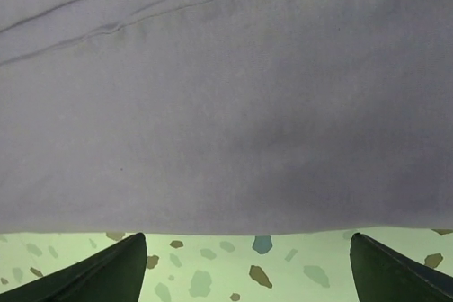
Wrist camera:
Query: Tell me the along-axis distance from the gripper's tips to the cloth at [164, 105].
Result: 7.8 cm
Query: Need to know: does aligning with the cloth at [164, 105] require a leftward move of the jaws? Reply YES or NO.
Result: YES
